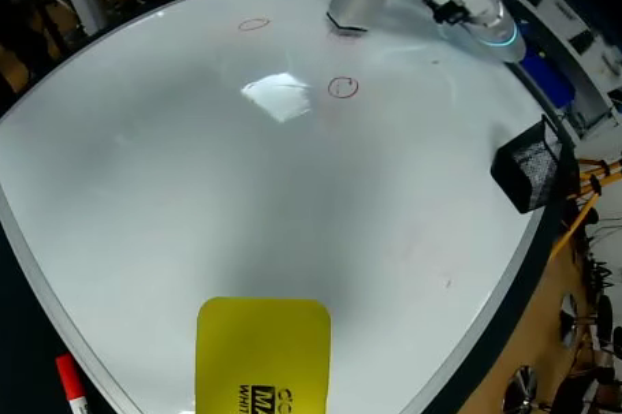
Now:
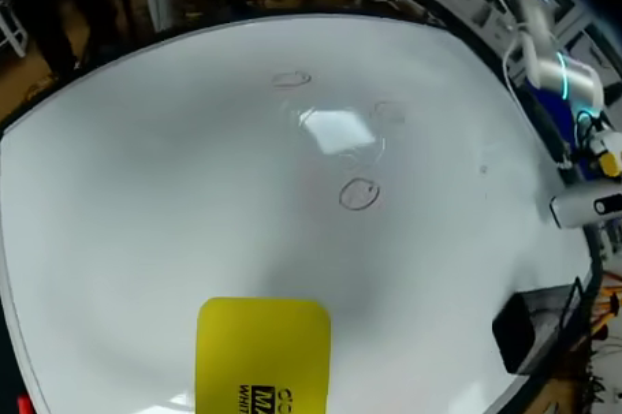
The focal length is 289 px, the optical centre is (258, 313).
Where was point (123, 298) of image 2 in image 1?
[161, 203]
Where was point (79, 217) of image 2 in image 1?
[95, 157]
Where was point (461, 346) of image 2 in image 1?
[473, 190]
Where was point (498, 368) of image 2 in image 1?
[507, 214]
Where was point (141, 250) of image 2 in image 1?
[168, 160]
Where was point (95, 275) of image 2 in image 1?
[124, 195]
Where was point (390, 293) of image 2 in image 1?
[398, 151]
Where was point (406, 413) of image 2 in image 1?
[455, 251]
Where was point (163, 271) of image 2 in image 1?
[195, 169]
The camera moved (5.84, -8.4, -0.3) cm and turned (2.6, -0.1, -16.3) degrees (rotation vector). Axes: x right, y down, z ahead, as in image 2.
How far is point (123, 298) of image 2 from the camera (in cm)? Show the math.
Match in image 1: (161, 203)
Lens distortion: too large to triangulate
Depth ~ 21.5 cm
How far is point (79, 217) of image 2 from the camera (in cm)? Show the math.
Match in image 1: (95, 157)
Lens distortion: too large to triangulate
Depth ~ 21.7 cm
